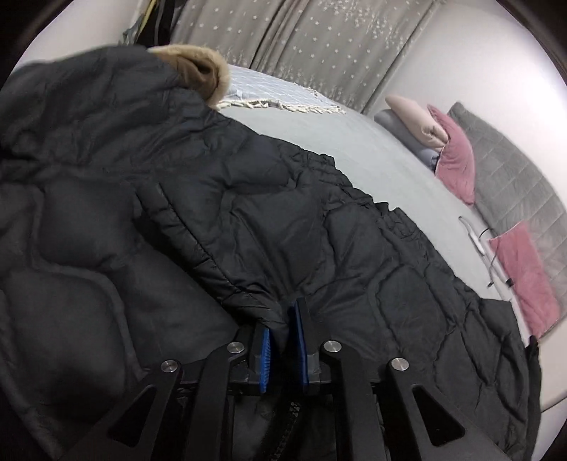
From this vantage point, how far off is point (286,186), in cm? Digits only. 16.7
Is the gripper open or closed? Nearly or fully closed
what is distance of the black jacket at (283,227) to the camera
[cm] Digits only. 13.0
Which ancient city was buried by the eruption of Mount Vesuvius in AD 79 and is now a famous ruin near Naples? Pompeii
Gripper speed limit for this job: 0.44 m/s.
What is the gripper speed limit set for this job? The gripper speed limit is 0.44 m/s.
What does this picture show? A robot gripper is up close to a dark puffy jacket in a bedroom, with a bed, pink pillows and grey curtains behind it.
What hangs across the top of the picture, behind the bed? Grey curtains
